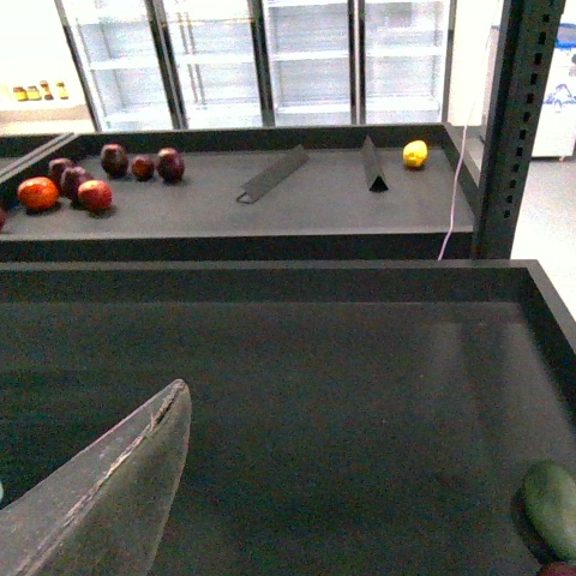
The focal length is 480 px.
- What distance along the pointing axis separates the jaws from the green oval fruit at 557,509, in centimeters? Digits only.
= 21.3
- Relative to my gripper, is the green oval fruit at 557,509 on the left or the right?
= right
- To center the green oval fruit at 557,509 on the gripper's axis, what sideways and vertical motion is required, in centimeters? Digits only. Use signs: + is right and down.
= (19.2, 33.4)
